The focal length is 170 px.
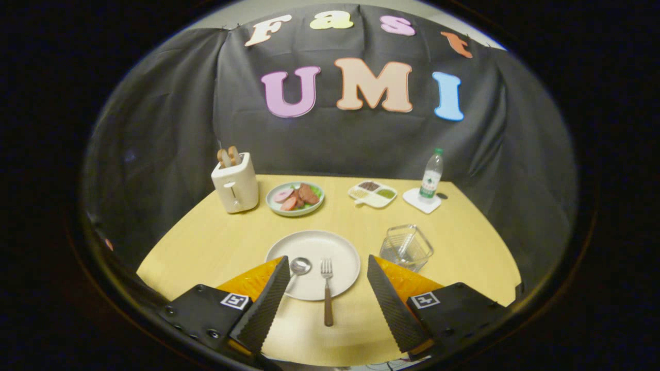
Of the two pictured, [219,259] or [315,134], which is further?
[315,134]

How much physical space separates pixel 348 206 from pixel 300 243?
24.1 cm

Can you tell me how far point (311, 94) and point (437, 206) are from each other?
2.486 feet

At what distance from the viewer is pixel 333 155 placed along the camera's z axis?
805 mm

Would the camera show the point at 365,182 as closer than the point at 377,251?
No

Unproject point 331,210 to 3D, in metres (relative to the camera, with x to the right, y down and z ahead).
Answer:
(-0.004, 0.068, 0.551)

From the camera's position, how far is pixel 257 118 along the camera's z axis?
72.4cm

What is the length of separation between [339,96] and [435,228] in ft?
2.335

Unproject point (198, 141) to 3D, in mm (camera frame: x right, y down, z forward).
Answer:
(-783, -337, 705)

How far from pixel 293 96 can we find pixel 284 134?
22.4 centimetres

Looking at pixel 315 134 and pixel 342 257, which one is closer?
pixel 342 257

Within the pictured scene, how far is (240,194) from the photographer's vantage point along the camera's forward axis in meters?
0.493

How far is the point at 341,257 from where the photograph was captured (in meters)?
0.357

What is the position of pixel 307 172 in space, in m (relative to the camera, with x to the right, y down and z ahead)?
(-0.133, -0.120, 0.868)

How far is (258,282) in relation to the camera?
0.293 ft

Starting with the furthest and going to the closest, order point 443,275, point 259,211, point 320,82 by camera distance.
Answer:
point 320,82
point 259,211
point 443,275

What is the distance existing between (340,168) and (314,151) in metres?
0.161

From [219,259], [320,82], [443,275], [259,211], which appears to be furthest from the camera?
[320,82]

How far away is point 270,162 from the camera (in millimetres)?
855

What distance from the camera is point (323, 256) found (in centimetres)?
35.9

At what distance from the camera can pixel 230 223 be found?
46.6cm

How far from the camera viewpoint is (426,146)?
0.719 meters

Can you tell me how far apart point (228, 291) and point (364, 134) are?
79.1 cm
